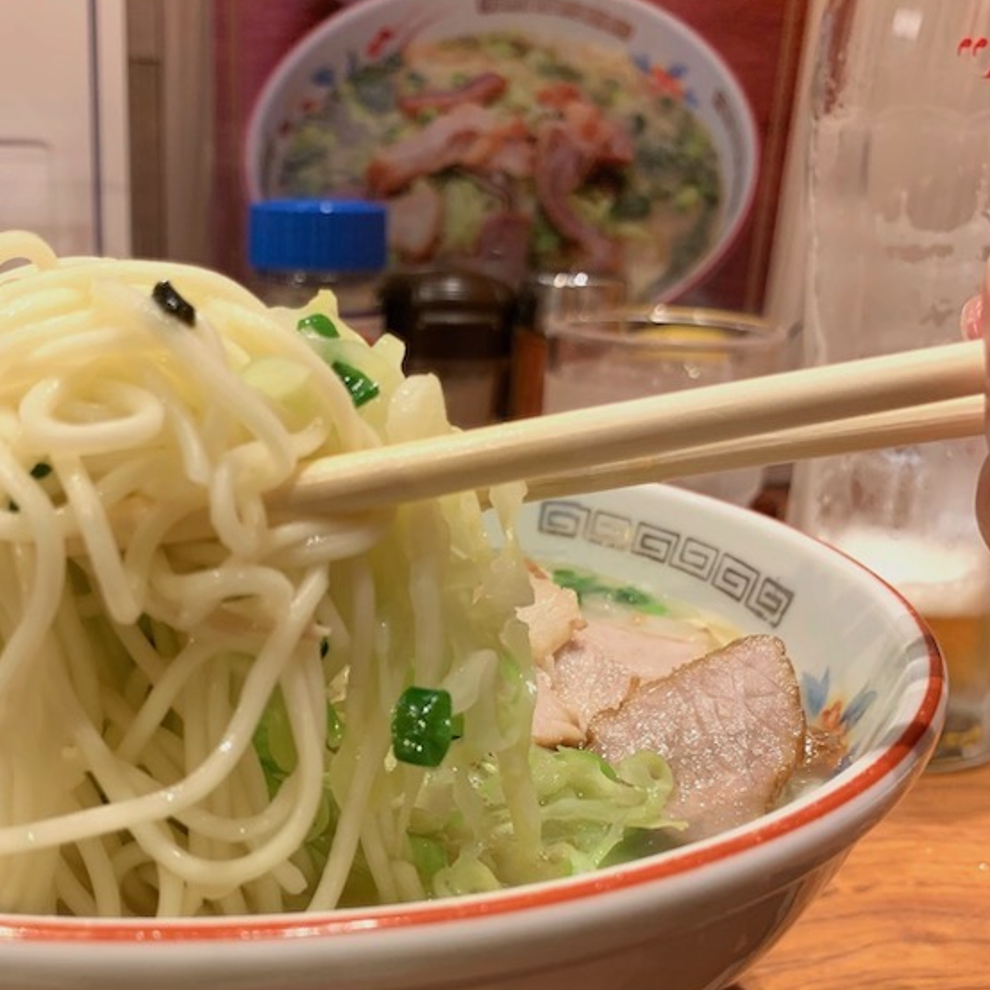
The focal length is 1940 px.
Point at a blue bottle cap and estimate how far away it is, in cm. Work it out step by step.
Location: (318, 236)
Endpoints: (249, 236), (386, 236)
Span in the image = 386 - 249 = 137 px
True span ≈ 3.9 cm
Distance = focal length · true span / span in the image = 1940 · 3.9 / 137 = 55.2 cm
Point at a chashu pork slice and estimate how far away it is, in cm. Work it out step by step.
Location: (717, 731)
Endpoints: (613, 762), (801, 699)
Span in the image = √((801 - 613)² + (762 - 699)²) = 198 px
True span ≈ 3.7 cm
Distance = focal length · true span / span in the image = 1940 · 3.7 / 198 = 36.3 cm
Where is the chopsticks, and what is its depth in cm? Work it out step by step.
Location: (671, 436)
Endpoints: (268, 501), (981, 383)
Span in the image = √((981 - 268)² + (501 - 383)²) = 723 px
True span ≈ 11.5 cm
Distance = focal length · true span / span in the image = 1940 · 11.5 / 723 = 30.9 cm
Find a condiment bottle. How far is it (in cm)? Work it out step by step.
Location: (456, 336)
Endpoints: (422, 270), (497, 420)
Span in the image = √((497 - 422)² + (420 - 270)²) = 168 px
True span ≈ 5.1 cm
Distance = focal length · true span / span in the image = 1940 · 5.1 / 168 = 58.9 cm
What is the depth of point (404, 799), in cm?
32.1
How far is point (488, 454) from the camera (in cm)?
30.6
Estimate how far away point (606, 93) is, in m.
0.604
